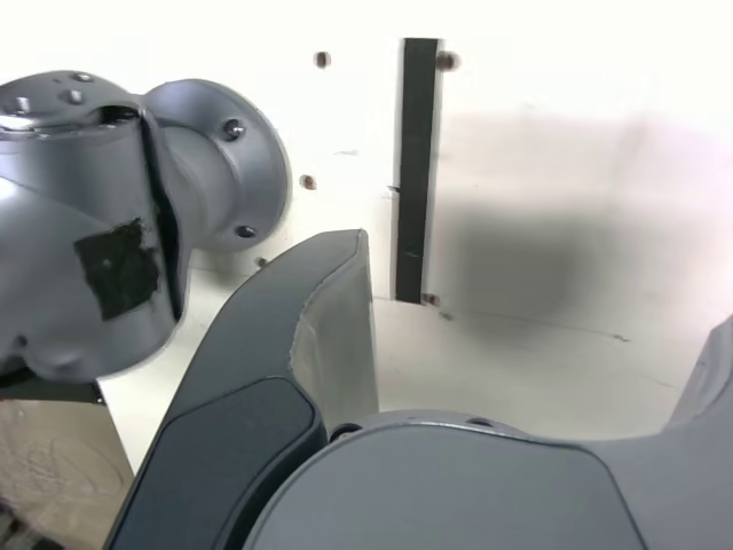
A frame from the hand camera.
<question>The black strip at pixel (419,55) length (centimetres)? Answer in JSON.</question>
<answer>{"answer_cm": 14.7}</answer>
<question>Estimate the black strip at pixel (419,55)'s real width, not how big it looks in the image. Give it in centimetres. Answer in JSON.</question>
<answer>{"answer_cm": 1.6}</answer>
